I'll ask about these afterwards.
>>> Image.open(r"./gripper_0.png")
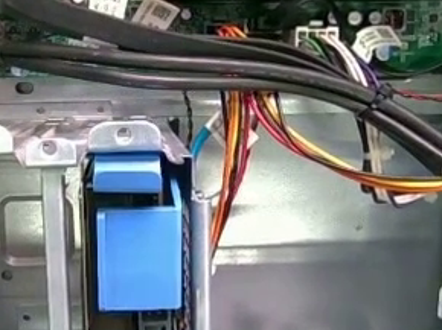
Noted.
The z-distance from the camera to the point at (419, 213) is 33 centimetres.
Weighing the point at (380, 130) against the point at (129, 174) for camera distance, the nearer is the point at (129, 174).
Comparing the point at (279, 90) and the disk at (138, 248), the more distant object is the point at (279, 90).
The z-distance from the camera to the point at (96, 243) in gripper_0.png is 15 centimetres.
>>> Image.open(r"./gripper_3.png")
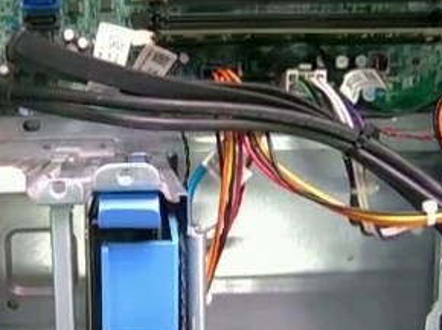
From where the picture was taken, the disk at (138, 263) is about 16 centimetres away.
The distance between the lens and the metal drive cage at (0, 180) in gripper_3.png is 15 centimetres.
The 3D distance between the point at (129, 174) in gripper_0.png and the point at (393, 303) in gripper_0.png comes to 23 centimetres.
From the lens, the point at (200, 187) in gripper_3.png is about 32 centimetres away.
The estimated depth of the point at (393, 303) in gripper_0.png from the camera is 33 centimetres.
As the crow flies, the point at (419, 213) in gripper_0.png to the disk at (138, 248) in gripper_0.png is 22 centimetres.
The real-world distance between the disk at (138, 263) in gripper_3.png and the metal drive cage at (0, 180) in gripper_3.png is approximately 4 centimetres.
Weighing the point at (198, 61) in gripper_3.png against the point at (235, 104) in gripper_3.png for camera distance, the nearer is the point at (235, 104) in gripper_3.png.
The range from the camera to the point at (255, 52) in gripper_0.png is 22 centimetres.
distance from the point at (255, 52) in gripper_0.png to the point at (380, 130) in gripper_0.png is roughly 6 centimetres
